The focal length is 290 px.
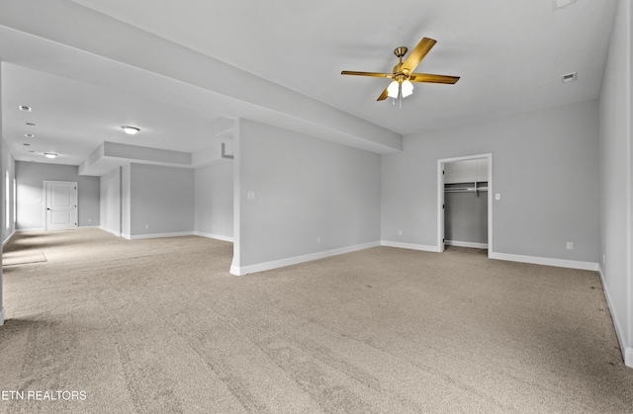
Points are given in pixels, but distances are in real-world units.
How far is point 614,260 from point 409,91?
2.48 metres

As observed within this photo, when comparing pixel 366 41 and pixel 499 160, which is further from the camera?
pixel 499 160

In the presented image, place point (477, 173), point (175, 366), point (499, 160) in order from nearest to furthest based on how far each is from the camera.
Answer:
point (175, 366)
point (499, 160)
point (477, 173)

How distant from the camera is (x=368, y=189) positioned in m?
6.85

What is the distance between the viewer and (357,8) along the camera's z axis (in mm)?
2480

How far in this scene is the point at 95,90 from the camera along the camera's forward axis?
4.01 meters

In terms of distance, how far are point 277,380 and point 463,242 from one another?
21.5ft

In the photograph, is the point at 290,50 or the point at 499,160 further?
the point at 499,160

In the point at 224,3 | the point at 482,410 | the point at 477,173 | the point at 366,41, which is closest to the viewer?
the point at 482,410

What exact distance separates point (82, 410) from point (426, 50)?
3496 millimetres

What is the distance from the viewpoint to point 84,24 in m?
2.44

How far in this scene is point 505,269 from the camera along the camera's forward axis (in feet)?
15.1

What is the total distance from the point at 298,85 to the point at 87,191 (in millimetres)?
12172

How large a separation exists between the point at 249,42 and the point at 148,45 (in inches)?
38.2

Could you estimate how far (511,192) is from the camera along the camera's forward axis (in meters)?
5.27

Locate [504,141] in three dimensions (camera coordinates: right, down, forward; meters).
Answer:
(3.52, -1.22, 5.34)

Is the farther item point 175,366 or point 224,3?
point 224,3

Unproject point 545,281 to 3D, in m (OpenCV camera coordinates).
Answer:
(3.14, 1.02, 3.91)

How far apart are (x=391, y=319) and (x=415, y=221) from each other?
169 inches

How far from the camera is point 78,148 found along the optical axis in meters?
8.04

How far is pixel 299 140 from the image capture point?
204 inches

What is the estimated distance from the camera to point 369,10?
2.50 m

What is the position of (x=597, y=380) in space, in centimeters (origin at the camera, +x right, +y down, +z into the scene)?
(169, 105, 172)
